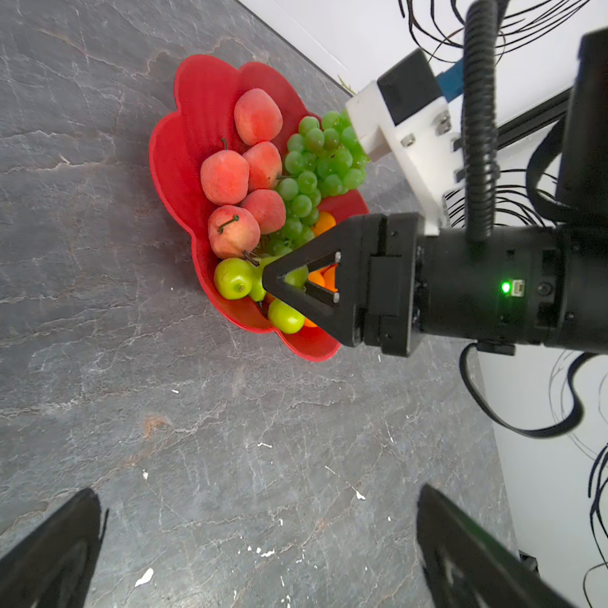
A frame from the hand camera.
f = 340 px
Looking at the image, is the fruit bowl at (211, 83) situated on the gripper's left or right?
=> Left.
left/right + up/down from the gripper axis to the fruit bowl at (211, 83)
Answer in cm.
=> Left 3.9 centimetres and up 11.5 centimetres.
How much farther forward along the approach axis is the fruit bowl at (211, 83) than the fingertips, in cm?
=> Roughly 26.0 centimetres.
